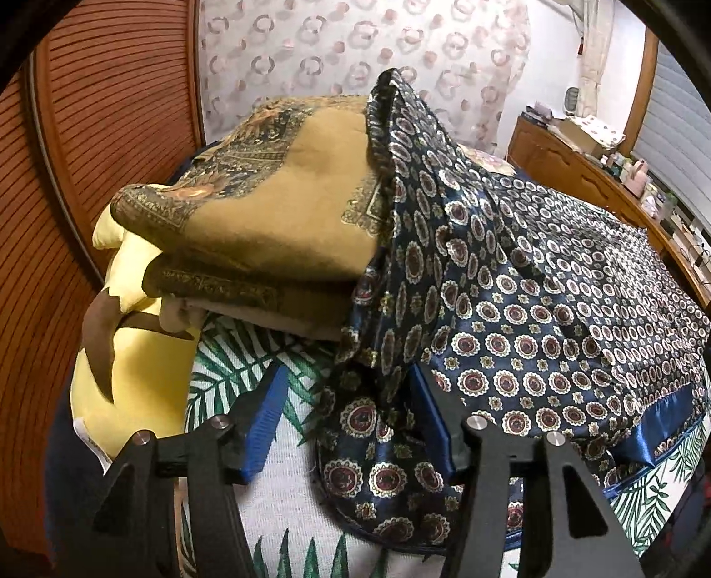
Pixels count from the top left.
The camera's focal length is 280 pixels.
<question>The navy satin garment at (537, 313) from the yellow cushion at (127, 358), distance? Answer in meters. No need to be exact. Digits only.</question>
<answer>0.32</answer>
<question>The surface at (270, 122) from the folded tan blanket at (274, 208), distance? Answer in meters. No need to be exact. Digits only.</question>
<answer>0.11</answer>
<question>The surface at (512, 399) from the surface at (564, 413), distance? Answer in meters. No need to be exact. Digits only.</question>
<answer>0.04</answer>
